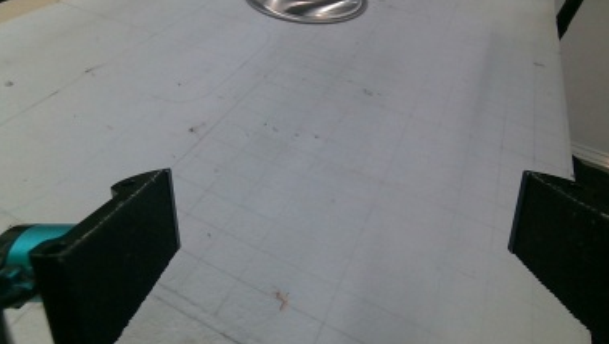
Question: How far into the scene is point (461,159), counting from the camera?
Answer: Roughly 25.0 centimeters

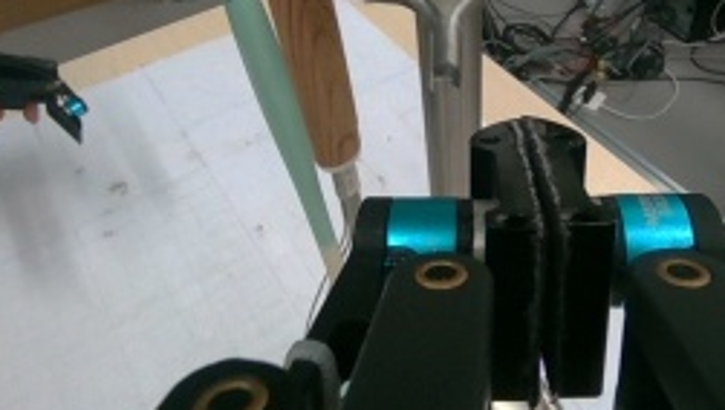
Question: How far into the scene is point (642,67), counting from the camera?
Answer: Roughly 158.0 centimeters

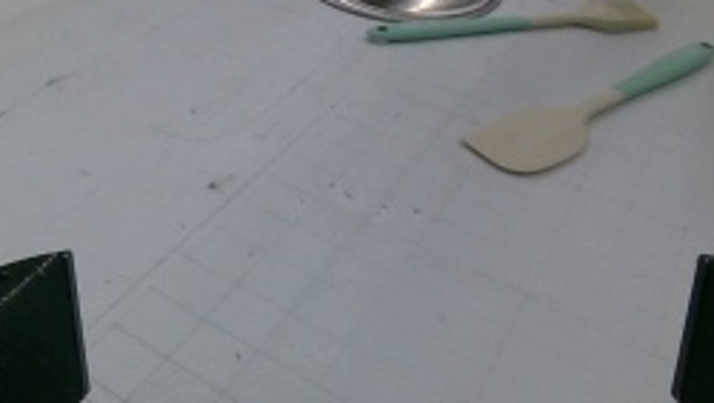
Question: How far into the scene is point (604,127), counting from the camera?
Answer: Roughly 33.9 centimeters

